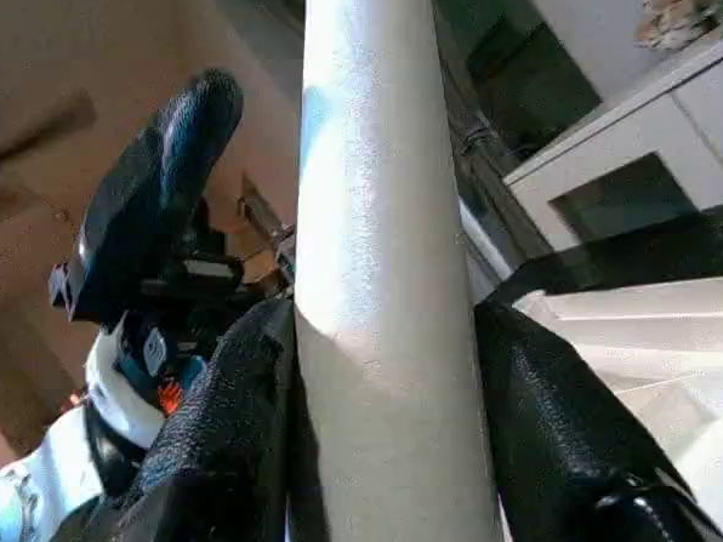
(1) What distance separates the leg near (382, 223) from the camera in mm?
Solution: 105 mm
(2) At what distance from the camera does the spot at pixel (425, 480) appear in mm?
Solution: 83 mm
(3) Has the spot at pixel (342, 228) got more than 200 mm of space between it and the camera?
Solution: no
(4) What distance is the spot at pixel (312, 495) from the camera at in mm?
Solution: 87 mm
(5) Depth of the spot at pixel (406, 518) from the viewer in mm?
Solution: 81 mm
